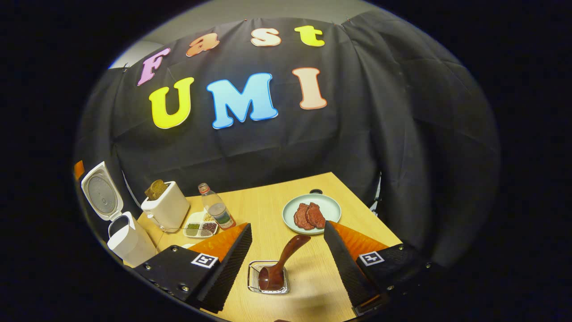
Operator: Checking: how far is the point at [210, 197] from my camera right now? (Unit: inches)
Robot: 14.3 in.
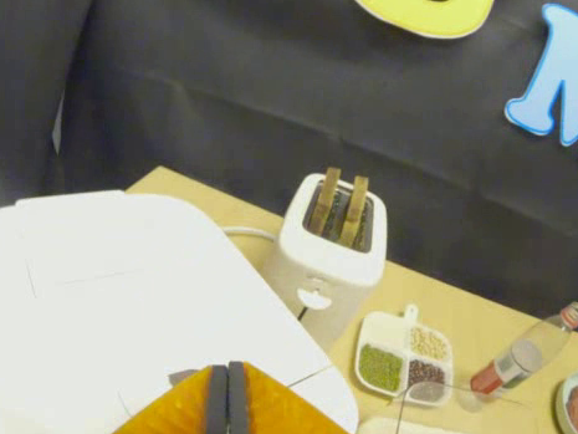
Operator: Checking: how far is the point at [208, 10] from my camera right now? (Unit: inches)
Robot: 28.7 in.
